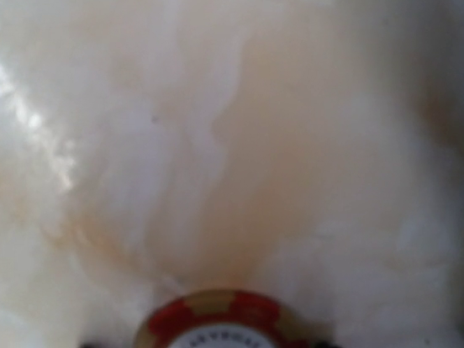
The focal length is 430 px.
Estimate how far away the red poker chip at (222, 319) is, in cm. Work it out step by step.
Actual size: about 3.2 cm
Opposite edges: (148, 319), (294, 319)
Size in pixels = 294 - 148 = 146 px
Depth = focal length * actual size / size in pixels = 430 * 3.2 / 146 = 9.4 cm
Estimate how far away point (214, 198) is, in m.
0.080
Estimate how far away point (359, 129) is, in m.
0.076
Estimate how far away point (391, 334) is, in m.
0.091
